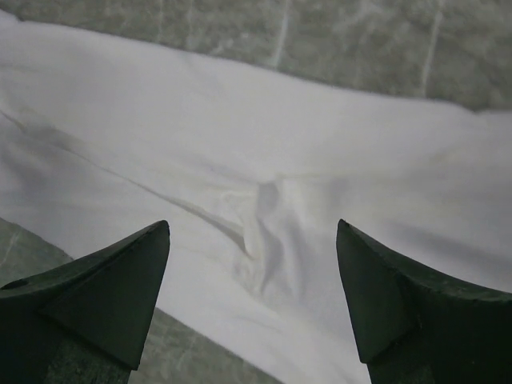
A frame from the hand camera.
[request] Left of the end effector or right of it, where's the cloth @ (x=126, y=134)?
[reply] left
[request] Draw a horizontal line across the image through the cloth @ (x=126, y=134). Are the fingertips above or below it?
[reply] below
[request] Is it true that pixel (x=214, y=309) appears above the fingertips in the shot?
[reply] no
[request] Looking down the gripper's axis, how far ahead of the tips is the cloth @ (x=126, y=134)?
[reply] 16 centimetres
